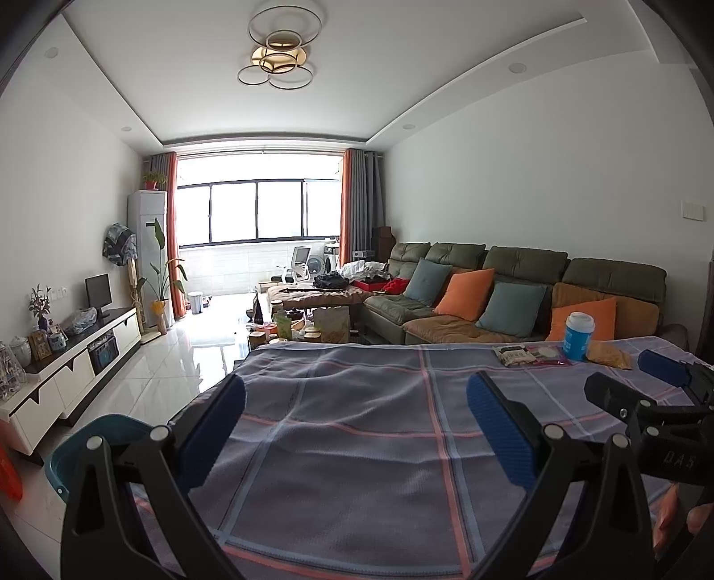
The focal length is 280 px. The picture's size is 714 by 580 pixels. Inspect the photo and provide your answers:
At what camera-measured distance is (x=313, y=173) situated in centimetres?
457.1

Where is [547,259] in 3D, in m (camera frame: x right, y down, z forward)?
(1.202, -0.235, 1.435)

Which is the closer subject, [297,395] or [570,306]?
[297,395]

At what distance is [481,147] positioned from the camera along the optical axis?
2.039 meters

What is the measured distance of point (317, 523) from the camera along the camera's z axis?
0.469ft

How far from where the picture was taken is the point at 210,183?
13.298ft

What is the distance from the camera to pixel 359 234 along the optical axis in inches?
149.62

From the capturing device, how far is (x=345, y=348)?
0.446 metres

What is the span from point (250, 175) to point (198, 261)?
176.7 centimetres

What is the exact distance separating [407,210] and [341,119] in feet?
4.618

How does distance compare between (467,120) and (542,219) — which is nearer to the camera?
(542,219)

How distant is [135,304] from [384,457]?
10.536 feet

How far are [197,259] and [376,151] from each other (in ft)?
11.319

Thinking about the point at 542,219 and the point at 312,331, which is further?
the point at 542,219

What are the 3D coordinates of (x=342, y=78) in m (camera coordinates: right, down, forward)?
(-0.137, -1.907, 1.841)

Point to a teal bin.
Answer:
(111, 429)

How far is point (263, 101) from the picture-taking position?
82.50 inches

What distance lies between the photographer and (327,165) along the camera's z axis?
426.5 cm
